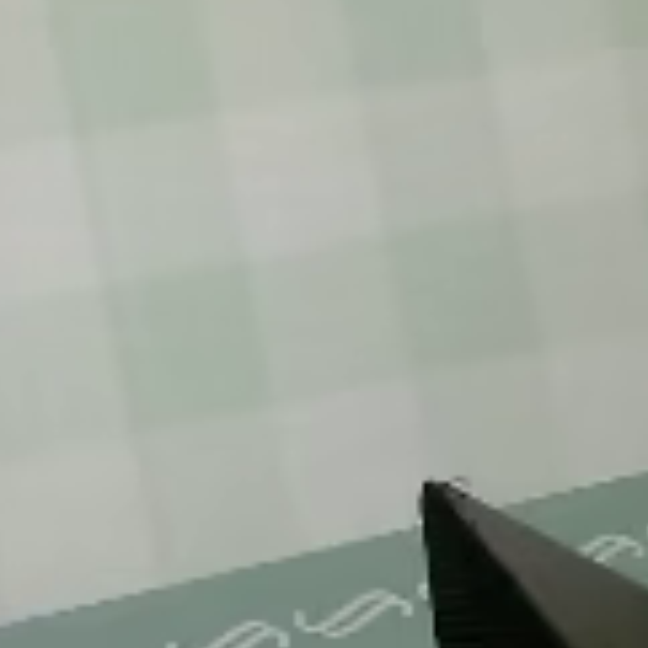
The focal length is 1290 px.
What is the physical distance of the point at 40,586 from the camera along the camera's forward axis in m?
0.314

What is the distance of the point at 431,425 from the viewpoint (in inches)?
13.74

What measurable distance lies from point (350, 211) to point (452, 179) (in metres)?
0.031

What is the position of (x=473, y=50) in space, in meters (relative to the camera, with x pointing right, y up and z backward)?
(0.041, 0.075, -0.359)

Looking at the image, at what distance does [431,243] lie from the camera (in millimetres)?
352

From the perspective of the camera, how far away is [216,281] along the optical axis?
333 millimetres

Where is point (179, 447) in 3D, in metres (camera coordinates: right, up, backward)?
(-0.037, -0.032, -0.327)

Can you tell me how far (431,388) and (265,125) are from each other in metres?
0.083

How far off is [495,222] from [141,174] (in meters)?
0.098

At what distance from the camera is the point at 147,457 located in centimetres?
32.5

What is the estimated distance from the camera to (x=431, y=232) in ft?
1.155

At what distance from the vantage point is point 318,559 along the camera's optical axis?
33.7 cm

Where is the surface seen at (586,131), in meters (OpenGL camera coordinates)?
(0.073, 0.054, -0.368)

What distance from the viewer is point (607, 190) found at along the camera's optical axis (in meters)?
0.369

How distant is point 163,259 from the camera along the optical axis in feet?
1.078

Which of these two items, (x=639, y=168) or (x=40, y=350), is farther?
(x=639, y=168)

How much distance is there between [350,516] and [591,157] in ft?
0.397

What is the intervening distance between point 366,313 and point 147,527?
0.266 feet

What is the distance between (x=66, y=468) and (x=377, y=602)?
0.089m
